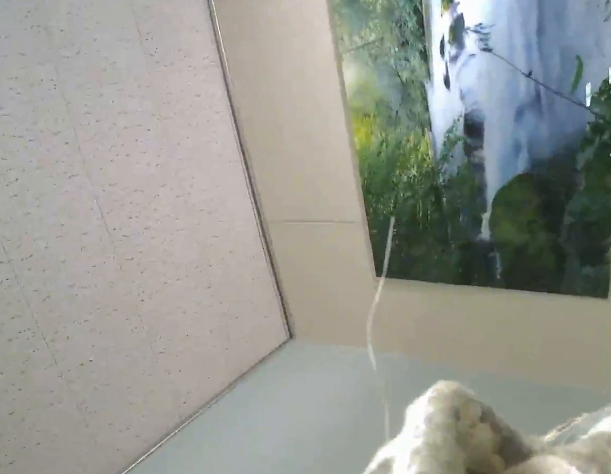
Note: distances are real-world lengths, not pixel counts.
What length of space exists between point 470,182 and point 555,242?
1.016 feet

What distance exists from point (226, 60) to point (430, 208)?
901 mm

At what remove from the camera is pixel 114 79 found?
1.642 m

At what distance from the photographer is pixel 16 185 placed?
142.2 cm

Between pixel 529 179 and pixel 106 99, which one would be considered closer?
pixel 529 179

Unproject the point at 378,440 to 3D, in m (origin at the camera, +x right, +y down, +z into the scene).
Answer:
(0.205, 0.601, 1.472)

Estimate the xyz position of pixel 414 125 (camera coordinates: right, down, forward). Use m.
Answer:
(0.316, -0.341, 1.571)

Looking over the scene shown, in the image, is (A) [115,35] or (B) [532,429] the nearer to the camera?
(B) [532,429]

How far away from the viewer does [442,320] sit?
1.740m

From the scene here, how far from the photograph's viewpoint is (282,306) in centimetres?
220.5

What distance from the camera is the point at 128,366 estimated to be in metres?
1.656

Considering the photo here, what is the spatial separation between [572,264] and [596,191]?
0.229 meters

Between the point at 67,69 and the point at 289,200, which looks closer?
the point at 67,69

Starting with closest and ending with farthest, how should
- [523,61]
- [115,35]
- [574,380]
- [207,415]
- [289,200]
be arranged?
[523,61]
[574,380]
[115,35]
[207,415]
[289,200]

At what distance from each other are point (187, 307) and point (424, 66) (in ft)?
3.589

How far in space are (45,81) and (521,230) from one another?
1386 millimetres

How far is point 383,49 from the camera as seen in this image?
1549mm

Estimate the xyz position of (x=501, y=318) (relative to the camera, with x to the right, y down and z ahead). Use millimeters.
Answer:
(629, 246, 1591)

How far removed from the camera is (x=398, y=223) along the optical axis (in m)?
1.718

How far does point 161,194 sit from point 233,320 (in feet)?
1.753

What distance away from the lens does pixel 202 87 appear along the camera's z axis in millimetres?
1900

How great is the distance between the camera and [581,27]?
1.212 m

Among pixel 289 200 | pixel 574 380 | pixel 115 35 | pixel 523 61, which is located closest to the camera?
pixel 523 61
